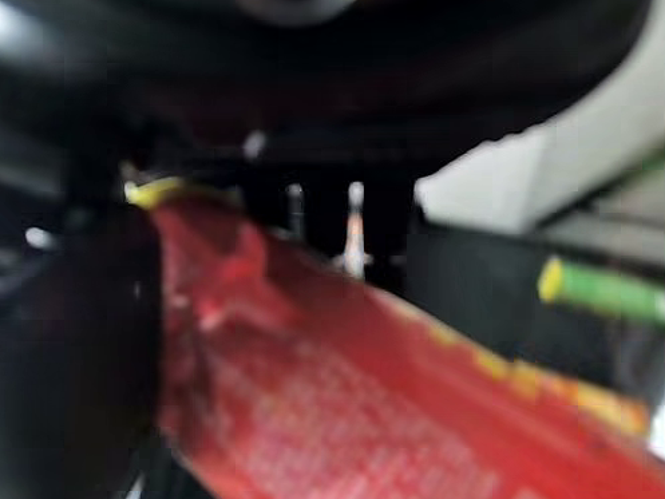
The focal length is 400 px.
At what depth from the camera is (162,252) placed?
0.074 metres

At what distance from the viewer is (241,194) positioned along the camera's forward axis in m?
0.105

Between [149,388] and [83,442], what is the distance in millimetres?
14

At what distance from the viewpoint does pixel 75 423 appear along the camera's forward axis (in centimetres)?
6.4

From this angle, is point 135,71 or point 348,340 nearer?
point 135,71

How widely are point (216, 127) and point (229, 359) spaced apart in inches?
1.88

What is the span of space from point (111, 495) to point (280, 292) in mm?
51

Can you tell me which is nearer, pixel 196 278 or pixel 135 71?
pixel 135 71

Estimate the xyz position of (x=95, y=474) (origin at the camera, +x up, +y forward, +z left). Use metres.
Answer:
(-0.042, 0.071, 0.044)

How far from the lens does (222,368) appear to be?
8.3 cm

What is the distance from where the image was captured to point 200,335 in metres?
0.084

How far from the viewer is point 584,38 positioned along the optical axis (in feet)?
0.175

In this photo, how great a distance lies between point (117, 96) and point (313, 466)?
71mm

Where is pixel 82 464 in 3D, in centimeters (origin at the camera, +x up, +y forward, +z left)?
(-3.8, 6.9, 4.5)

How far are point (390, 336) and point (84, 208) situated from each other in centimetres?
6.3

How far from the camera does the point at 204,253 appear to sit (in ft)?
0.296

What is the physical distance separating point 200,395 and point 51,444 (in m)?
0.026

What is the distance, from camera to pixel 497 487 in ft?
0.240

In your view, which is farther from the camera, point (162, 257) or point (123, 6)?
point (162, 257)

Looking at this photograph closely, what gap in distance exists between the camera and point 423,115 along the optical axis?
2.39 inches

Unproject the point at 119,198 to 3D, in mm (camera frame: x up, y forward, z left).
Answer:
(9, 68, 36)
